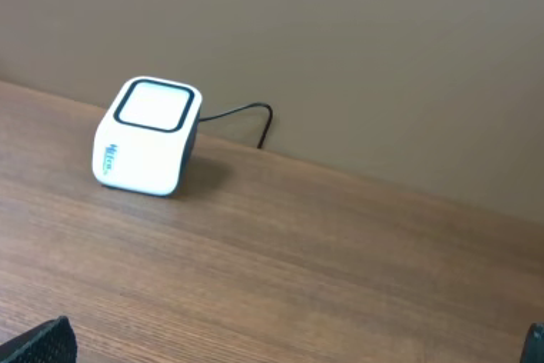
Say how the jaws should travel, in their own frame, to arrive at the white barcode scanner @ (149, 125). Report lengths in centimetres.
15.5 cm to the left; 7.9 cm down; 37.7 cm forward
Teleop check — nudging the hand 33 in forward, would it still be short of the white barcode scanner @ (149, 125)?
no
